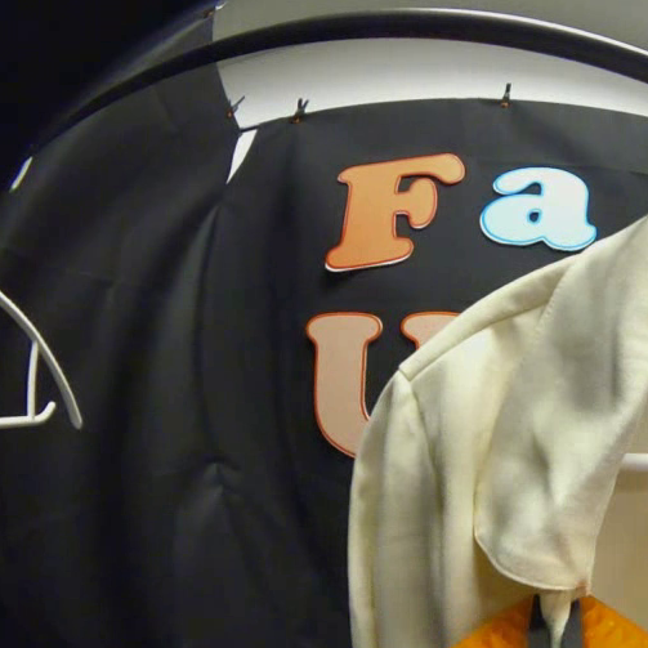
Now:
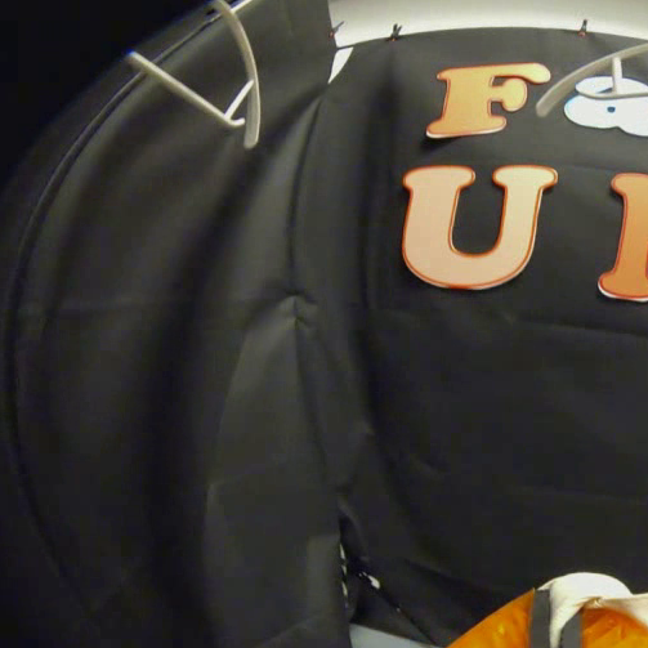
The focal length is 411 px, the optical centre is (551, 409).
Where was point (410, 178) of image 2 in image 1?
[313, 327]
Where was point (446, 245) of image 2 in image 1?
[360, 411]
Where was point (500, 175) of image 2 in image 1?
[409, 325]
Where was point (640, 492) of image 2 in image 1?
hidden
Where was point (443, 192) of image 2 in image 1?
[350, 348]
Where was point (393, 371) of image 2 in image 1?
[328, 535]
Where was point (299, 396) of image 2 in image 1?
[241, 557]
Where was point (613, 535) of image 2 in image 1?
out of view
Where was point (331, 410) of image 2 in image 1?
[276, 567]
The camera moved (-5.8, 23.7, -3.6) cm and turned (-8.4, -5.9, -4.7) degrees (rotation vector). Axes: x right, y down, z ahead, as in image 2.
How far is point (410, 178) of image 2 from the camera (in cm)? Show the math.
Same point in image 1: (313, 327)
Lens distortion: too large to triangulate
Depth by eye ≈ 70.4 cm
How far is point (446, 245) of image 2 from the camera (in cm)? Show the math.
Same point in image 1: (360, 411)
Lens distortion: too large to triangulate
Depth by eye ≈ 75.0 cm
